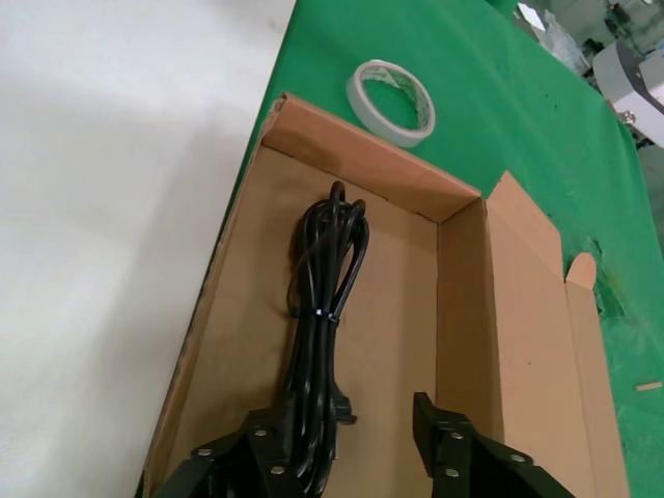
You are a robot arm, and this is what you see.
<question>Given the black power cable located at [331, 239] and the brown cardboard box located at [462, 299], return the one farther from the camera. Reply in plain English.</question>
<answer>The brown cardboard box is more distant.</answer>
